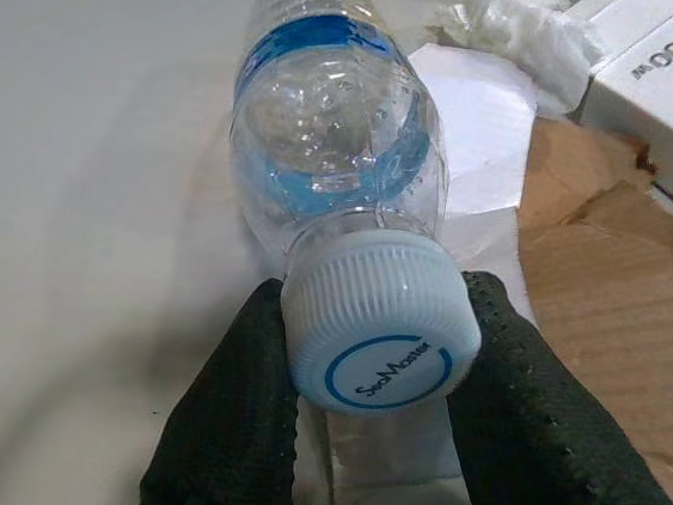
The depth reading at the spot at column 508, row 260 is 14.6 cm.
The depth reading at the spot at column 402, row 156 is 10.1 cm.
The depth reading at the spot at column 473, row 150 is 15.9 cm.
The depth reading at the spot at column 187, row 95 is 18.7 cm.
